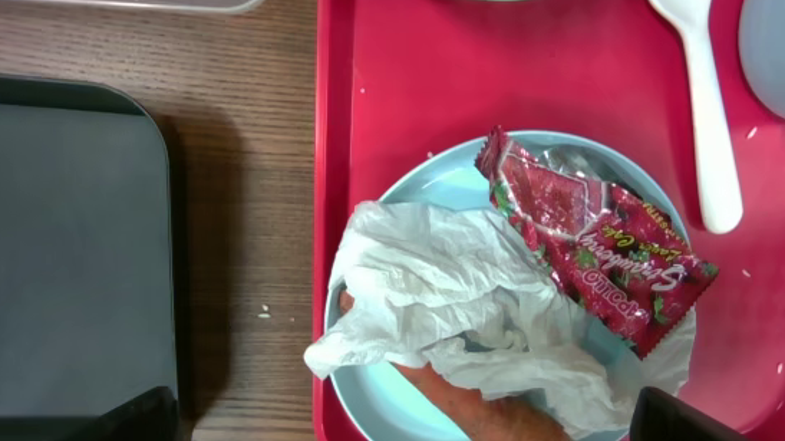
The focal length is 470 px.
* **the carrot near x=521, y=438 along-axis offset from the gripper tips:** 8.8 centimetres
* **the blue plate near x=395, y=415 fingertip range:** 15.8 centimetres
* **left or right from the gripper to the carrot near x=521, y=438:** right
* **Wrist-cam up/down from the gripper's centerline toward the carrot near x=521, y=438:** down
* **distance, fingertips to the red snack wrapper near x=620, y=265:** 16.5 centimetres
